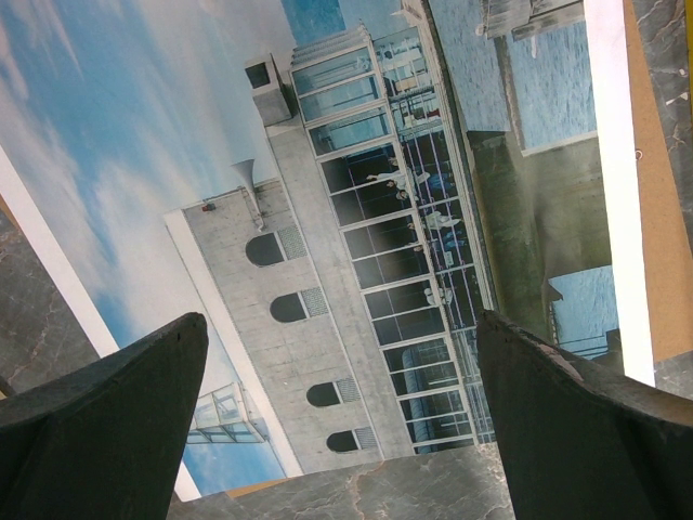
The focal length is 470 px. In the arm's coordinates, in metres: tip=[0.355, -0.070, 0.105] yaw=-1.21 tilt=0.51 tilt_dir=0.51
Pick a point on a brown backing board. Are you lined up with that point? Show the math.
Brown backing board: pixel (664, 271)
Going straight down, the gripper lands at: (355, 233)
Offset right in the picture ≈ 0.152 m
Offset up in the picture ≈ -0.018 m
Picture right, in the arm's axes = (cos(yaw), sin(yaw)) = (cos(-1.21), sin(-1.21)) = (0.353, -0.936)
Picture up, in the arm's axes = (-sin(yaw), cos(yaw)) = (0.936, 0.353)
Move = offset right × picture right + offset up × picture up = 0.152 × (0.353, -0.936) + (-0.018) × (0.936, 0.353) = (0.037, -0.149) m
Target = tip + move = (0.355, -0.070) + (0.037, -0.149) = (0.392, -0.219) m
Length of the move = √(0.037² + (-0.149)²) = 0.154 m
Lined up (within 0.02 m)? 0.154 ≥ 0.02, so no
